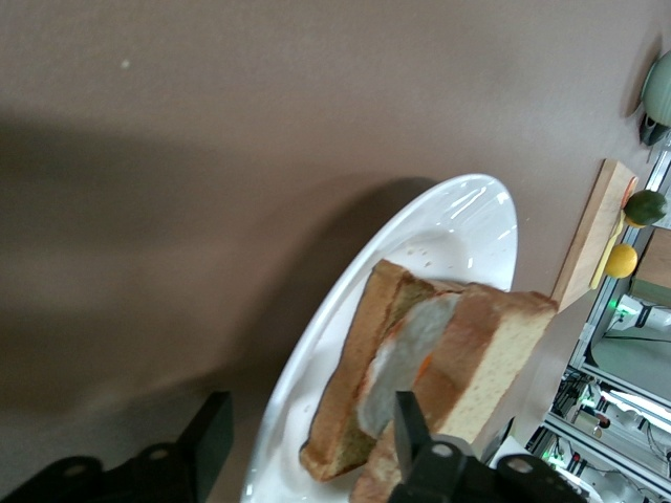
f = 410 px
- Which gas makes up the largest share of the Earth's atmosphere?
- Nitrogen makes up the largest share of the Earth's atmosphere.
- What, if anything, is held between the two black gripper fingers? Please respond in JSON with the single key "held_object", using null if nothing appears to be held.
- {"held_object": null}
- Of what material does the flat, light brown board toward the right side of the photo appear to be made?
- The board appears to be made of wood.
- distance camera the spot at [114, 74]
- I'd estimate 9.3 centimetres.
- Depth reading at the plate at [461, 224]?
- The plate at [461, 224] sits about 21.3 centimetres away.
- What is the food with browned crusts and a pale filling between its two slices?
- It appears to be a sandwich made with thick slices of bread.
